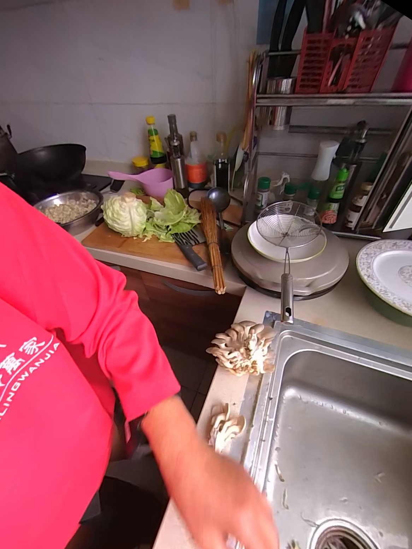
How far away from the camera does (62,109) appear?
1.102 m

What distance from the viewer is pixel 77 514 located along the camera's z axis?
22.1cm

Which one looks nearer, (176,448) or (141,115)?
(176,448)

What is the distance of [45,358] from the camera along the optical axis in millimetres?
176

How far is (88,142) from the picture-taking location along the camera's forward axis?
1189 mm

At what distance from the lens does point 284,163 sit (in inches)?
31.47

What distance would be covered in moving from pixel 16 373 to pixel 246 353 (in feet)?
1.082

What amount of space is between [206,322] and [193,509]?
2.268 ft

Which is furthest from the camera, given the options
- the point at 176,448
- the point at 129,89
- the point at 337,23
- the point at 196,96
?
the point at 129,89

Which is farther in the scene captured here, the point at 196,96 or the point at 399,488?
the point at 196,96

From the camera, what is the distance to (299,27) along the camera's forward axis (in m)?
0.614

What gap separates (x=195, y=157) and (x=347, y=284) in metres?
0.777

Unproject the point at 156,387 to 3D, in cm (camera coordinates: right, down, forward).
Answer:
(-5.6, 12.7, 25.3)

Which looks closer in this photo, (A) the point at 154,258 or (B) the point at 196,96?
(A) the point at 154,258

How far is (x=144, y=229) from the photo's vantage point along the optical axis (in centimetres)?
75.5

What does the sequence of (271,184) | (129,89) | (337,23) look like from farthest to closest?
(129,89)
(271,184)
(337,23)

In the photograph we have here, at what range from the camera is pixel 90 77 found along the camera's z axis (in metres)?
1.037

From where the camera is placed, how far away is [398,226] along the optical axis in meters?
0.425

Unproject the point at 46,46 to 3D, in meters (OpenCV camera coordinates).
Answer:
(-0.718, -1.026, 1.013)

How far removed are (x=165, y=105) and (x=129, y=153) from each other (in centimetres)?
36.6

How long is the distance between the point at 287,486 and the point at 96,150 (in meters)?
1.529

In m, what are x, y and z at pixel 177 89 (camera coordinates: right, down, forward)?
(-0.117, -0.770, 0.935)

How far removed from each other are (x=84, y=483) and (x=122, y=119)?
1.329 metres
